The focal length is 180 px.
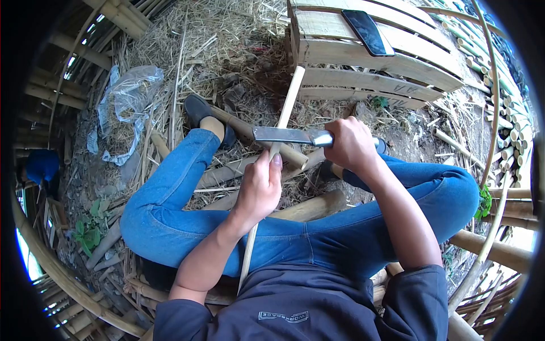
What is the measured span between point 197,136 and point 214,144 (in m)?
0.061

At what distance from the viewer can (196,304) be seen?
0.229 m

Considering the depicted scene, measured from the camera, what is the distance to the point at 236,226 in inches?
10.18

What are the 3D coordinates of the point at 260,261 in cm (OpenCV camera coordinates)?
(-3.9, 19.6, 36.8)

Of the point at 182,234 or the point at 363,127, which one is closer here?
the point at 363,127

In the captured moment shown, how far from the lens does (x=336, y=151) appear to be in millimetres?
289

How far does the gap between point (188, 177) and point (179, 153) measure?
0.081 meters

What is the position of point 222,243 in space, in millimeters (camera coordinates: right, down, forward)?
(-89, 111, 260)

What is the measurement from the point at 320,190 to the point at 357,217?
0.835 feet

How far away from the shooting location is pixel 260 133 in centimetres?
25.0

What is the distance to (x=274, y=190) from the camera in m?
0.270

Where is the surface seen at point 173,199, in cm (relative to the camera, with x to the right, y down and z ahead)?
(-25.7, 5.9, 37.4)

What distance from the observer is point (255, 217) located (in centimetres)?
26.2

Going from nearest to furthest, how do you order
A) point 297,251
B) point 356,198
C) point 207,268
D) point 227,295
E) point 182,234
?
point 207,268
point 182,234
point 297,251
point 227,295
point 356,198

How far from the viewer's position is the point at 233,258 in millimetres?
362

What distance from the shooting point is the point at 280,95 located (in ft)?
2.044

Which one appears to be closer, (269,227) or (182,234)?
(182,234)

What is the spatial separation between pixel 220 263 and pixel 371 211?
1.087 ft

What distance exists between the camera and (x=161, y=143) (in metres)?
0.590

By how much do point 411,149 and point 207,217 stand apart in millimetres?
842

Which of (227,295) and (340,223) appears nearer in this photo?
(340,223)

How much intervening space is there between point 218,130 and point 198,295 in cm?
48.5

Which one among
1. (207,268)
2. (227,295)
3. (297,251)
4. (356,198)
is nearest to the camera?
(207,268)
